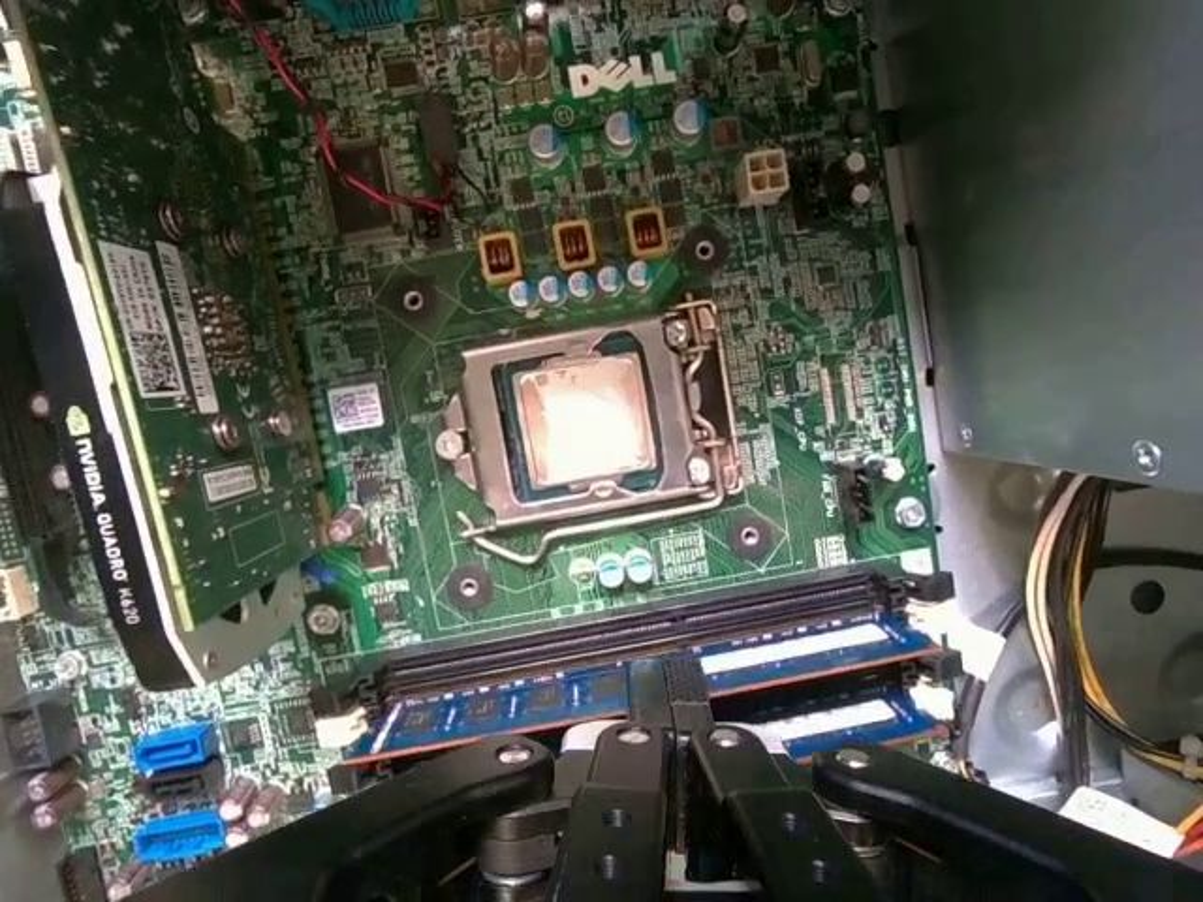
(1) Judging by the image, how wide do you think the square silver processor chip @ 583,404 is? (Unit: cm) Round it.
Solution: 3 centimetres
(2) From this vantage point, how far off is the green motherboard @ 641,170?
[A] 67 centimetres
[B] 19 centimetres
[C] 10 centimetres
[D] 35 centimetres
Solution: B
(3) What's the distance to the square silver processor chip @ 583,404 from the camera position?
[A] 19 centimetres
[B] 11 centimetres
Solution: A
(4) What's the 3D distance the square silver processor chip @ 583,404 to the green motherboard @ 641,170?
[A] 6 centimetres
[B] 10 centimetres
[C] 2 centimetres
[D] 4 centimetres
Solution: A
